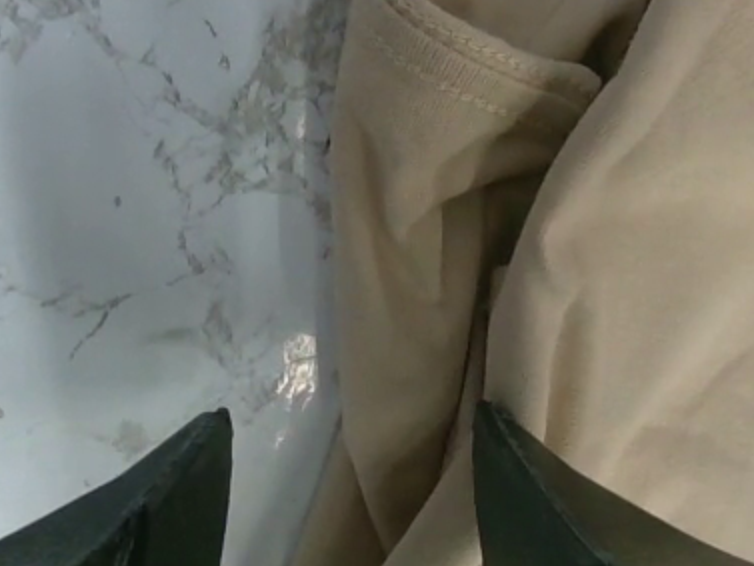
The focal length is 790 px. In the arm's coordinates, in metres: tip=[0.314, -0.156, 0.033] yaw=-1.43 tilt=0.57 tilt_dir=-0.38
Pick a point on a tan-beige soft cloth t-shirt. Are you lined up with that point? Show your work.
Tan-beige soft cloth t-shirt: pixel (659, 121)
Going straight down, the gripper lands at: (337, 409)
Gap right in the image ≈ 0.054 m
Gap up in the image ≈ 0.055 m
Image right, in the arm's axes = (cos(yaw), sin(yaw)) = (cos(-1.43), sin(-1.43)) = (0.140, -0.990)
Image up, in the arm's axes = (-sin(yaw), cos(yaw)) = (0.990, 0.140)
Move = gap right · image right + gap up · image up = 0.054 · (0.140, -0.990) + 0.055 · (0.990, 0.140) = (0.062, -0.046) m
Target = tip + move = (0.314, -0.156) + (0.062, -0.046) = (0.376, -0.202) m
Distance to move = √(0.062² + (-0.046)²) = 0.077 m
Lined up (within 0.02 m)? 0.077 ≥ 0.02, so no
